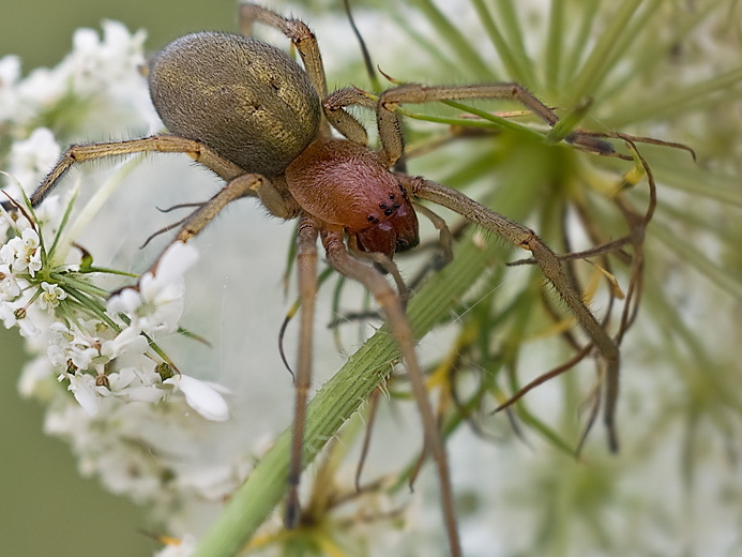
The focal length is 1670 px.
### Depth of pixel (720, 438) from the viewer? Roughly is fine. Say it as you would aloud.
Three inches.

### Can you tell how far pixel (620, 95) is from the camera? Roughly is fine. Say it as you would aloud.
Three inches.

